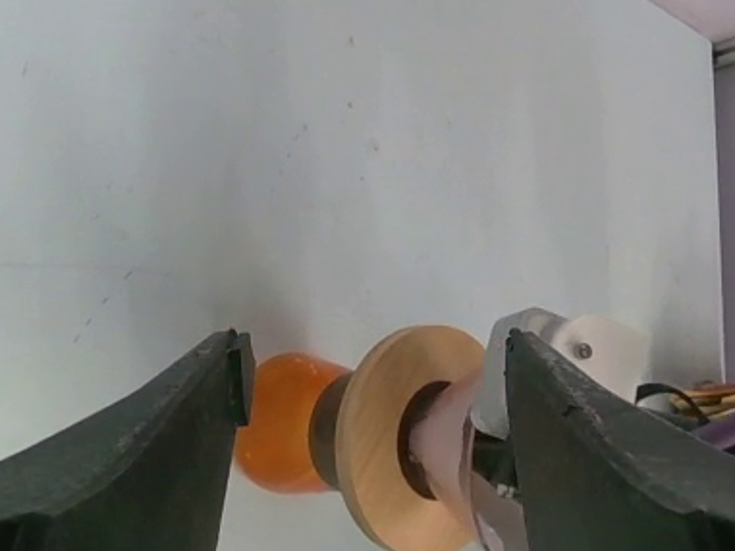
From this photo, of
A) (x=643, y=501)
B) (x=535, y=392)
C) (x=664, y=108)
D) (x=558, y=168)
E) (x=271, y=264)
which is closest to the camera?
(x=643, y=501)

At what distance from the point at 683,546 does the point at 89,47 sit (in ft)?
1.437

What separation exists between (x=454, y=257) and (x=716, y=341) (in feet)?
1.478

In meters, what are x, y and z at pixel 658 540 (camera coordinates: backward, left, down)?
(-0.071, -0.027, 0.025)

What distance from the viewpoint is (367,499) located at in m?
0.355

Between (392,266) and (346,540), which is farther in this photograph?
(392,266)

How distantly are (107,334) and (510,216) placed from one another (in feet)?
1.216

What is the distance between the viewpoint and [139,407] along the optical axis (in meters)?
0.106

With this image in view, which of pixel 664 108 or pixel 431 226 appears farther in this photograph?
pixel 664 108

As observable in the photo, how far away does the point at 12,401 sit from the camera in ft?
1.277

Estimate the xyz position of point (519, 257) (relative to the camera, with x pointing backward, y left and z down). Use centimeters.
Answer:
(-66.5, -13.5, -1.6)

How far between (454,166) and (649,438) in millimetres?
540

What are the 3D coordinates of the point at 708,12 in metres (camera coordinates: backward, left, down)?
(-0.900, -0.417, -0.322)

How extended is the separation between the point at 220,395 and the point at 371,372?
0.761 ft

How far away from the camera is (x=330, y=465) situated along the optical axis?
0.391 meters

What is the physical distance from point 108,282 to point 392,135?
0.250 metres

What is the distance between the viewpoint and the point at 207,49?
0.480 metres

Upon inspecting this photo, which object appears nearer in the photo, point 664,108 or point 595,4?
point 595,4

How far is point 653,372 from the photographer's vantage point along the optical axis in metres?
0.789

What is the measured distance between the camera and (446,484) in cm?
32.8

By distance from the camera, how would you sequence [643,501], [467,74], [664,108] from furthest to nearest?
[664,108], [467,74], [643,501]

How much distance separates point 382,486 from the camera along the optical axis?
14.20 inches

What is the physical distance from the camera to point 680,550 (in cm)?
6.6
